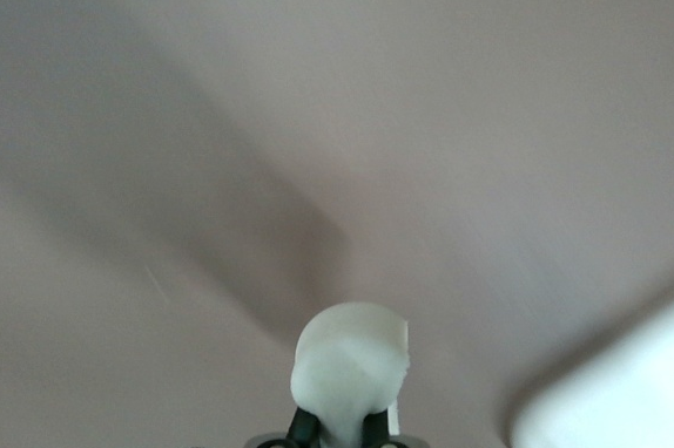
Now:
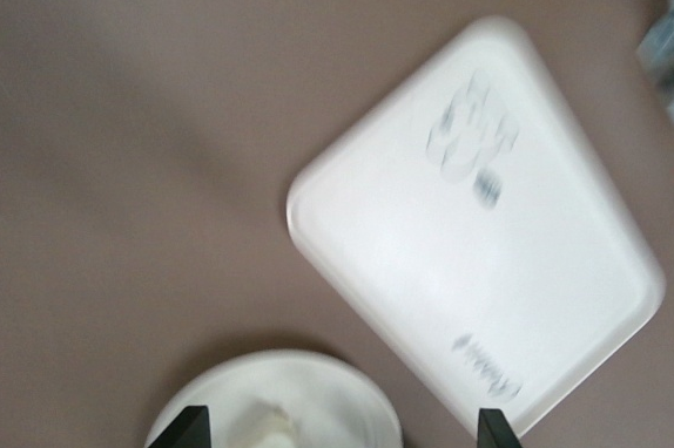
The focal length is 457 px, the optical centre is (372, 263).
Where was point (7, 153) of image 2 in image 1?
[174, 377]
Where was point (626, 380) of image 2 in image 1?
out of view
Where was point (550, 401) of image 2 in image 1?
out of view
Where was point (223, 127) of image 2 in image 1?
[440, 342]
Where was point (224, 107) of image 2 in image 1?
[445, 319]
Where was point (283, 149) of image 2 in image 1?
[514, 366]
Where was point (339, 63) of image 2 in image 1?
[612, 259]
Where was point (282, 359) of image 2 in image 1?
out of view
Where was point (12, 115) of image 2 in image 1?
[182, 337]
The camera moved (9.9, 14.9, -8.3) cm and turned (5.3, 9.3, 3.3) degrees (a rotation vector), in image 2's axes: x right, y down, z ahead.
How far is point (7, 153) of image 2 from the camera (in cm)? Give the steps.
Match in image 1: (174, 377)
Lens distortion: small
Corrected for the turn = (174, 377) rotated by (-5.3, -9.3, -3.3) degrees = (80, 451)
Disparity in y = 451 − 153 = 298 px
Pixels from centre = 451 − 263 = 188 px
Depth = (focal length × move down − pixels from centre × move ahead) / disparity = (457 × 14.9 − 188 × (-8.3)) / 298 = (6809.3 − (-1560.4)) / 298 = 8369.7 / 298 = 28.1 cm
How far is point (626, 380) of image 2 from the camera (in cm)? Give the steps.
Match in image 1: out of view, so can't triangulate
Depth by eye ≈ 44.0 cm
